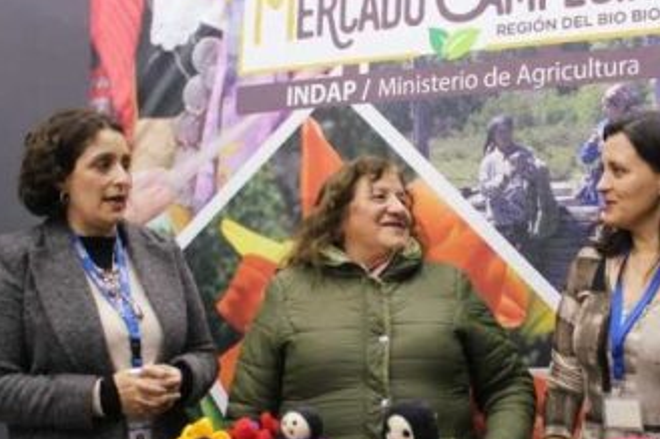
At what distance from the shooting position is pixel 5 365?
2.52 metres

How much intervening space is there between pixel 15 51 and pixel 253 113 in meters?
0.92

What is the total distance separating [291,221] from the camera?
3330 mm

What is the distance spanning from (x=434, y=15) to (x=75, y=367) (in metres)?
1.31

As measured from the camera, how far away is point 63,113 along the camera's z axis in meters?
2.71

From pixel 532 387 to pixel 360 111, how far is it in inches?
39.7

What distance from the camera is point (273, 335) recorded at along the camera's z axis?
2.58 meters

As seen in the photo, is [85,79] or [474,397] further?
[85,79]

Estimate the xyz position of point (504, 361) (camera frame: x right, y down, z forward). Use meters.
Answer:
(0.38, 0.31, 2.56)

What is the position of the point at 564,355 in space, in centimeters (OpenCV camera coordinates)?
(49, 28, 240)

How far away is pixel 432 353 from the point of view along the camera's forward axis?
8.17 feet

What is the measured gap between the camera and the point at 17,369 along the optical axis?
2.54 meters

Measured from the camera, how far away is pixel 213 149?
3.44 metres

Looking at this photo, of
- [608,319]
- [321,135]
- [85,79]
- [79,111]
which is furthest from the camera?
[85,79]

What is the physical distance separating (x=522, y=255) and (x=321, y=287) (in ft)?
2.10

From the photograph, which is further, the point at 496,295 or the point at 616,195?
the point at 496,295

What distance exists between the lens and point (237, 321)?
132 inches

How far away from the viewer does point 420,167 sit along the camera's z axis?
124 inches

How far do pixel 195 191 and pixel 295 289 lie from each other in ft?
3.03

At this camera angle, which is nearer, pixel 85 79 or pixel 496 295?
pixel 496 295

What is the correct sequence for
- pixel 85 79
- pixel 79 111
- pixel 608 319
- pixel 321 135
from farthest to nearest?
pixel 85 79 > pixel 321 135 > pixel 79 111 > pixel 608 319

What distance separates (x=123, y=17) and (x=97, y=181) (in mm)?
1133

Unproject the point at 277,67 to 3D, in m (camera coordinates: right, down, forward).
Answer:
(-0.14, -0.42, 3.35)
